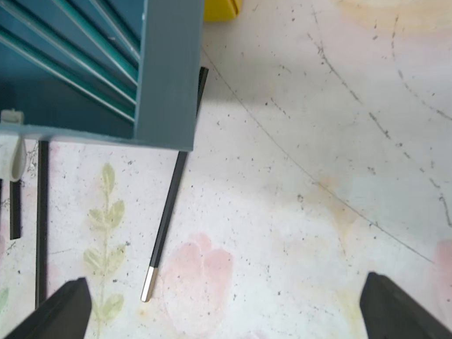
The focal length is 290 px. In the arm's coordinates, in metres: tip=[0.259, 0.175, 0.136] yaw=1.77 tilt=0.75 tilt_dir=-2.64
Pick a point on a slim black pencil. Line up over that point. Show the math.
Slim black pencil: at (160, 233)
Where the gripper would land: (270, 245)
Error right in the image ≈ -0.085 m
Error up in the image ≈ 0.005 m
Image right, in the arm's axes = (cos(yaw), sin(yaw)) = (cos(1.77), sin(1.77)) = (-0.198, 0.980)
Image up, in the arm's axes = (-sin(yaw), cos(yaw)) = (-0.980, -0.198)
Move = error right × image right + error up × image up = -0.085 × (-0.198, 0.980) + 0.005 × (-0.980, -0.198) = (0.012, -0.084) m
Target = tip + move = (0.259, 0.175) + (0.012, -0.084) = (0.271, 0.091) m
Length of the move = √(0.012² + (-0.084)²) = 0.085 m
Already lined up (within 0.02 m)? 0.085 ≥ 0.02, so no
